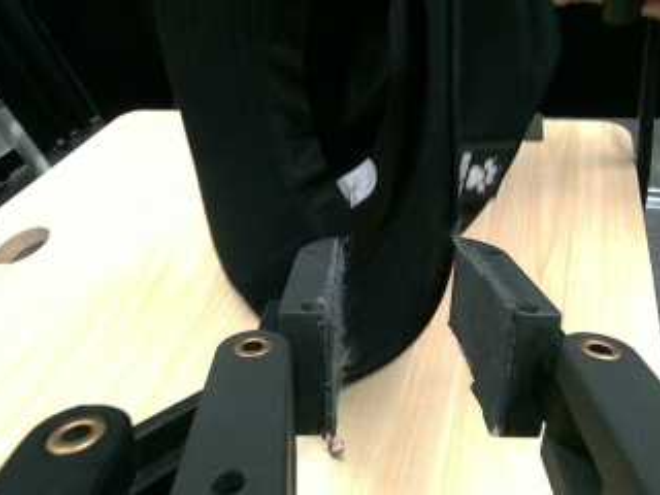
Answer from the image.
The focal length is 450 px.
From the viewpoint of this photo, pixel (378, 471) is 22.7 cm away.
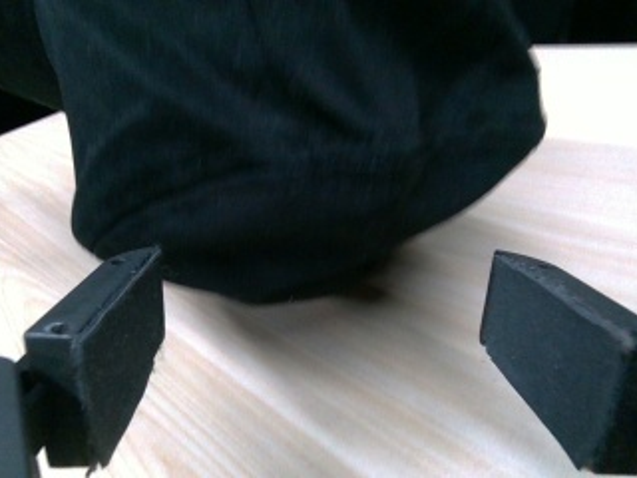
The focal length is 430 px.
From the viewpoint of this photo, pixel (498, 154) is 16.0 cm away.
